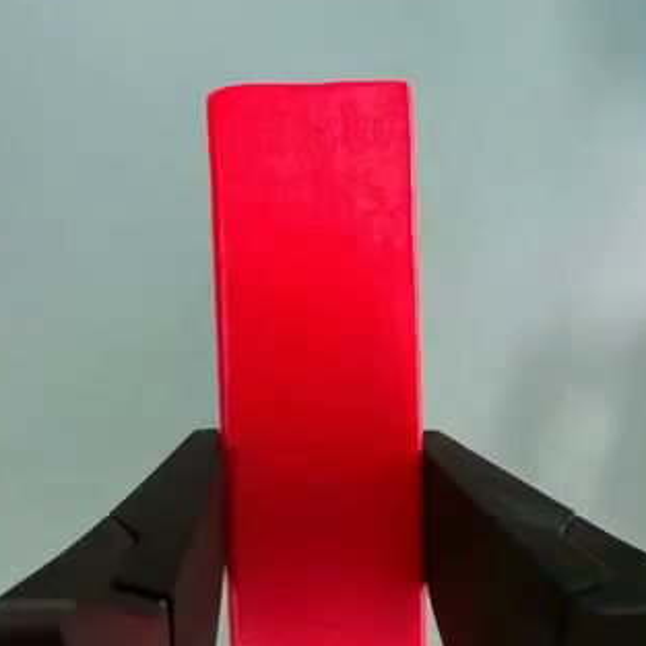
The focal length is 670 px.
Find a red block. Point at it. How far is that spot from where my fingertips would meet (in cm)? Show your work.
Where the fingertips would meet: pixel (333, 468), depth ≈ 10.9 cm
Red block: pixel (308, 141), depth ≈ 8.7 cm
Ahead = object depth - fingertip depth = 8.7 - 10.9 = -2.2 cm
Right of the fingertips ≈ -0.5 cm
Down from the fingertips ≈ -4.6 cm
Total distance = sqrt(ahead^2 + right^2 + down^2) = sqrt((-2.2)^2 + (-0.5)^2 + (-4.6)^2) = 5.1 cm
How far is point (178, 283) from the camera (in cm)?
17.8
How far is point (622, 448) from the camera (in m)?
0.214
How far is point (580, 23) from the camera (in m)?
0.220
